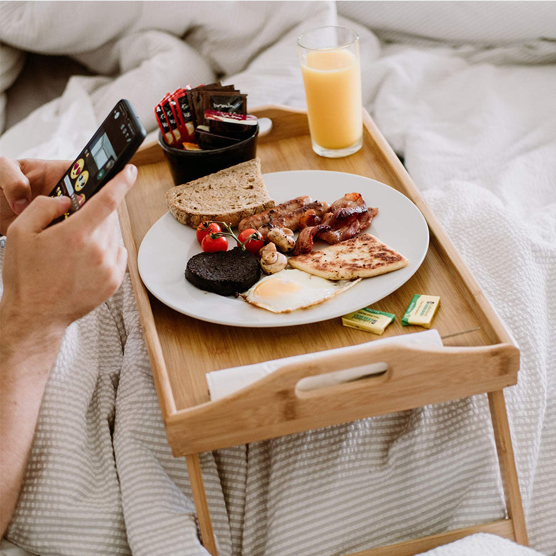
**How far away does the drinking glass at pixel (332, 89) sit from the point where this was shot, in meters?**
1.211 meters from the camera.

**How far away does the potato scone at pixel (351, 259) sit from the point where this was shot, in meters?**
0.986 meters from the camera.

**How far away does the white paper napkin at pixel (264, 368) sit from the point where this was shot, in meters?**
0.891 meters from the camera.

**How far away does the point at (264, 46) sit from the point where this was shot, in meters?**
1.623 meters from the camera.

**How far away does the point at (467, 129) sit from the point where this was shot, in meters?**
1.457 meters from the camera.

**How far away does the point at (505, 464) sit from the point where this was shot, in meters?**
0.930 meters from the camera.

